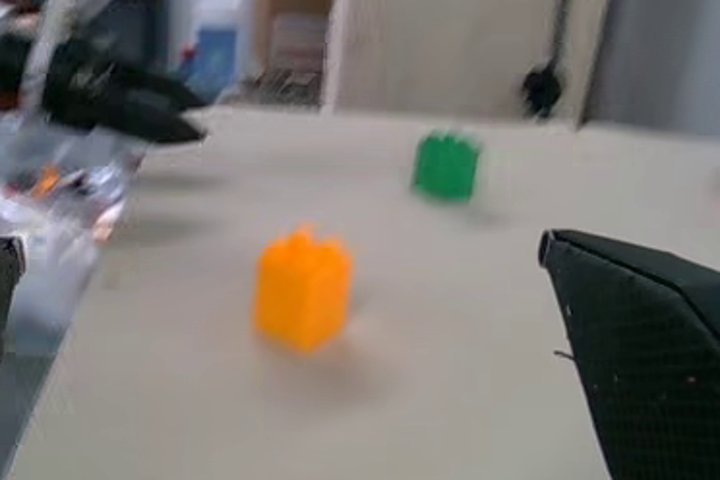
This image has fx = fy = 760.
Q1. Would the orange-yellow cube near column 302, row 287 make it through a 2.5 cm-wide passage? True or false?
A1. false

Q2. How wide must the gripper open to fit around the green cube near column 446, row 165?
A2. 4.3 cm

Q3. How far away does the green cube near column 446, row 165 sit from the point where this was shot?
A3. 54.0 cm

